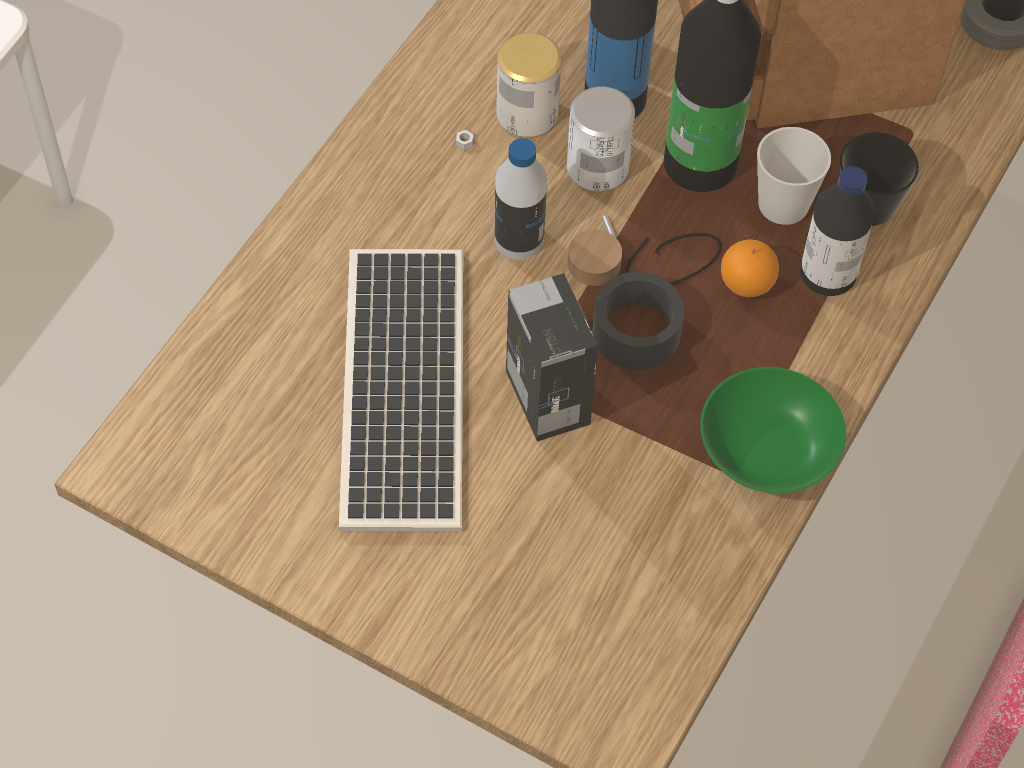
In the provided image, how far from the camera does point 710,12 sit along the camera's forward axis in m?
2.234

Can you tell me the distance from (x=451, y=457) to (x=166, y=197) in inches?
58.47

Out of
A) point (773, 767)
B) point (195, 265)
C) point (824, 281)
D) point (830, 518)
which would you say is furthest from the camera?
point (195, 265)

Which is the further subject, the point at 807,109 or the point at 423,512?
the point at 807,109

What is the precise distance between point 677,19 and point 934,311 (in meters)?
1.071

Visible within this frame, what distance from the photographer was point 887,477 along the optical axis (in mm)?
3315

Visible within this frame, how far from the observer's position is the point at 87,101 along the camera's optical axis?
12.072 feet

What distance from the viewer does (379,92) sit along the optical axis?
8.283 feet

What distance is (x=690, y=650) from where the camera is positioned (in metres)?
2.150

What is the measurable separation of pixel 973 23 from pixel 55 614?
5.264ft

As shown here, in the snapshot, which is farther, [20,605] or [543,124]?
[20,605]

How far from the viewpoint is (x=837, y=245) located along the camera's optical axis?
7.537 ft

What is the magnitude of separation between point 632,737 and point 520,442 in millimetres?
358

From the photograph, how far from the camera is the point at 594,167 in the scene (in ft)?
7.908

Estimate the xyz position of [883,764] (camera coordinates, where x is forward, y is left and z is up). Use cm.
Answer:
(306.4, -54.5, -55.9)

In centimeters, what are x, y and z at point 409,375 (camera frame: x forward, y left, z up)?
(229.7, 11.3, 0.9)

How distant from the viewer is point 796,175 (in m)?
2.442
